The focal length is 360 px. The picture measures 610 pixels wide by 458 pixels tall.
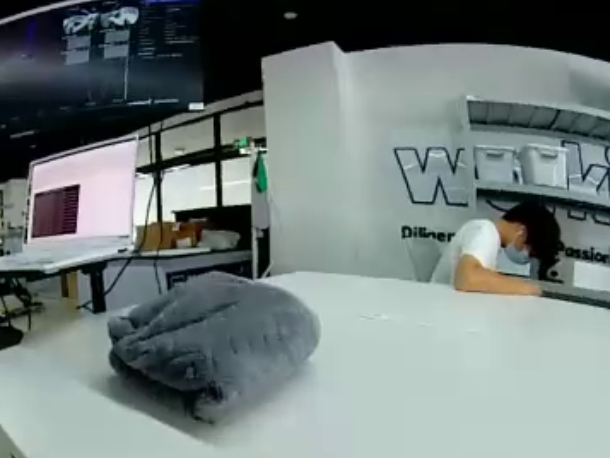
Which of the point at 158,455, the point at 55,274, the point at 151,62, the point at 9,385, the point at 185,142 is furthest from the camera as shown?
the point at 185,142

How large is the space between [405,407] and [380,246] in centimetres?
258.9

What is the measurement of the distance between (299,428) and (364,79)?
3.134 m

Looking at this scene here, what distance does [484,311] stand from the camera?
2.407 ft

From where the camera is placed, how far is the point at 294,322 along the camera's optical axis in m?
0.348

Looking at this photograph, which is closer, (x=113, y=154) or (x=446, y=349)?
(x=446, y=349)

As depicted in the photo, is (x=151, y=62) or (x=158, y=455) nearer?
(x=158, y=455)

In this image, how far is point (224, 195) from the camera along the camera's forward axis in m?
4.066

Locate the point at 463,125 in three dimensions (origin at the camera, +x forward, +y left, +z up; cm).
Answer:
(227.2, -112.0, 75.7)

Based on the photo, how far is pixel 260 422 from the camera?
261mm

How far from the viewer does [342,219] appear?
292.0 centimetres

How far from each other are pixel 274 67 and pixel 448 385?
3.287 metres

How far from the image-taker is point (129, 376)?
0.330 metres

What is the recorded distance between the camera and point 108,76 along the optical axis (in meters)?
0.661

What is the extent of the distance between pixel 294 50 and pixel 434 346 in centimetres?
318.4

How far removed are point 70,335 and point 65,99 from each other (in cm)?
52.4

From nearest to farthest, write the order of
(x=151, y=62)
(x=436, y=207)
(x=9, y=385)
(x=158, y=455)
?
(x=158, y=455), (x=9, y=385), (x=151, y=62), (x=436, y=207)

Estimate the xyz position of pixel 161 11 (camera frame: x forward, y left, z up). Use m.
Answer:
(0.686, 0.282, 0.532)

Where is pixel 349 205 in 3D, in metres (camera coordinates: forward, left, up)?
(2.904, -0.361, 0.192)

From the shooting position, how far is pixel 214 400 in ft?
0.818

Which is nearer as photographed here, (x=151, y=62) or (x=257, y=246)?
(x=151, y=62)

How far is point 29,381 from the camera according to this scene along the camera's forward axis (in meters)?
0.284

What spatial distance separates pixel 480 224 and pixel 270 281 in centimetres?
85.8
